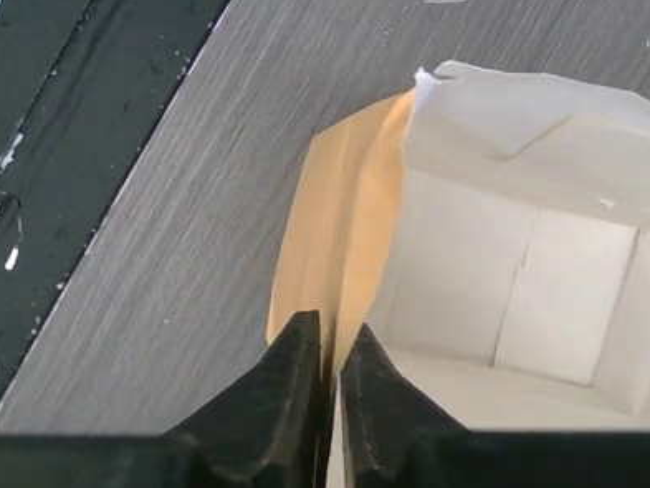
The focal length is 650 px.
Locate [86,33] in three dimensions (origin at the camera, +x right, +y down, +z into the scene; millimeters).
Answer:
(-127, -112, 348)

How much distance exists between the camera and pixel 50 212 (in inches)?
14.17

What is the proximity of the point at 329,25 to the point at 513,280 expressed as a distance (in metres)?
0.184

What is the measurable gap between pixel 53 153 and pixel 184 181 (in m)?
0.071

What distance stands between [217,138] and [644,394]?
0.973 feet

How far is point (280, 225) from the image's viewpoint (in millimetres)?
374

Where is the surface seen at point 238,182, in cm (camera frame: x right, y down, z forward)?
(-4.8, -3.4, 36.8)

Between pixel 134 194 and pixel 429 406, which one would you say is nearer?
pixel 429 406

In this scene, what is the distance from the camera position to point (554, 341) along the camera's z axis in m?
0.403

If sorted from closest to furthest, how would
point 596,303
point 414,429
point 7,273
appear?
point 414,429 → point 7,273 → point 596,303

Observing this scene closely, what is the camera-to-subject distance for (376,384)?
10.0 cm

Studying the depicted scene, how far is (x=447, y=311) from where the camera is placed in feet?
1.308

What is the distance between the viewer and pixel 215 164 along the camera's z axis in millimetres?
366

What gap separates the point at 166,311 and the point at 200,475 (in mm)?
344

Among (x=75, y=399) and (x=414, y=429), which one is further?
(x=75, y=399)

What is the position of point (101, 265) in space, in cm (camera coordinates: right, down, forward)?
(-12.6, 1.2, 36.7)

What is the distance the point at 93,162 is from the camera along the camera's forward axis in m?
0.358

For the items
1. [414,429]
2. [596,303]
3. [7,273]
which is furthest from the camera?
[596,303]

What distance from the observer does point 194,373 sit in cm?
38.1

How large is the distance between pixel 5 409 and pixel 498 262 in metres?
0.302

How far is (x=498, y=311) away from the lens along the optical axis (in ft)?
1.304

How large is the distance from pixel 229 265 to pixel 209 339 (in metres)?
0.046

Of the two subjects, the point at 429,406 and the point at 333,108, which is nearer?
the point at 429,406
